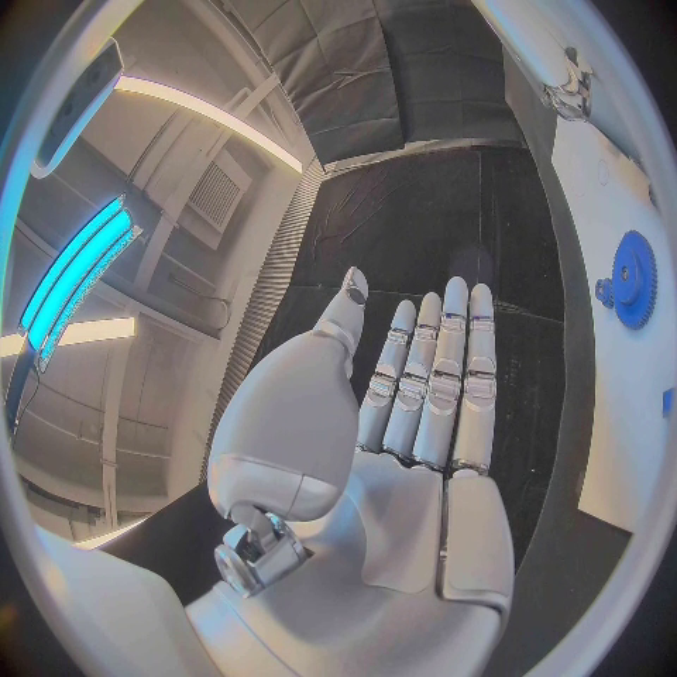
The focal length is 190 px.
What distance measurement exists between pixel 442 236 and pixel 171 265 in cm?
223.0

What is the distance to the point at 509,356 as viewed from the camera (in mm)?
468

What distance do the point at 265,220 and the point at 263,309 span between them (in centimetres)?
104.4

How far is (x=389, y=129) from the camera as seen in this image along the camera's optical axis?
870 mm

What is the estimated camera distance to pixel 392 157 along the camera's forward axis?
0.993 metres

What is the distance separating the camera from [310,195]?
146.0 centimetres

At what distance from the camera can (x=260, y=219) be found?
6.325 feet

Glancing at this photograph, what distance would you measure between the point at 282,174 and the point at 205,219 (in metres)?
1.026

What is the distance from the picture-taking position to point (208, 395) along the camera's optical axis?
1.648 m

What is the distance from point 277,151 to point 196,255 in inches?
45.71

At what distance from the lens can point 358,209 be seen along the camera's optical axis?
3.394 feet

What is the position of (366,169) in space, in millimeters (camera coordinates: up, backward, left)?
(919, -1099, -171)

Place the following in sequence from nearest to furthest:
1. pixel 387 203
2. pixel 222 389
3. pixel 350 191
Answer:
pixel 387 203, pixel 350 191, pixel 222 389

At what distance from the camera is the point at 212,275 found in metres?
1.735

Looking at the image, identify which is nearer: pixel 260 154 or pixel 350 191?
pixel 350 191

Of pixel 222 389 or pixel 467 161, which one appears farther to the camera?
pixel 222 389

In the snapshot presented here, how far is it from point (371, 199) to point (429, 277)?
567 mm

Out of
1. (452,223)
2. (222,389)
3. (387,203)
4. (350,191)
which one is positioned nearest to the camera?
(452,223)

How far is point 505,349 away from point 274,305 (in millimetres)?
1357

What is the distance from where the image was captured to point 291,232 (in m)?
1.487

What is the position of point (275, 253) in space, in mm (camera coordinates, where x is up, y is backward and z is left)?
(607, -1555, 567)

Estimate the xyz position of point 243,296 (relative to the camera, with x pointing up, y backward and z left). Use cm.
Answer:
(34.3, -174.5, 96.7)

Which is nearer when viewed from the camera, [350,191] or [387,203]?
[387,203]
